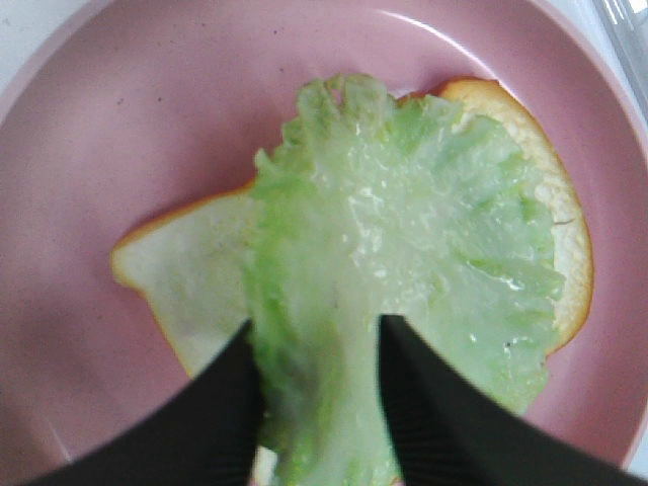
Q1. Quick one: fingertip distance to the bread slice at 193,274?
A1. Approximately 3.9 cm.

